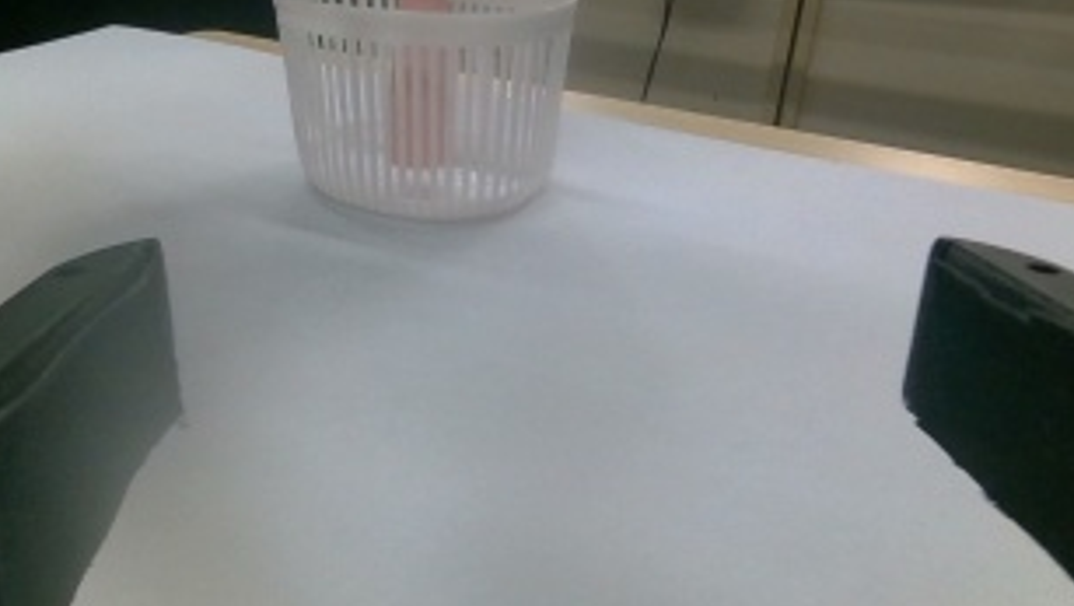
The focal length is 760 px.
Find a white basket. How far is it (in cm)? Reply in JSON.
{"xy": [425, 89], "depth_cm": 30.8}
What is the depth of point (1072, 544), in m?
0.071
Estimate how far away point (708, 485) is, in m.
0.206
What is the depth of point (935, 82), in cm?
133.4
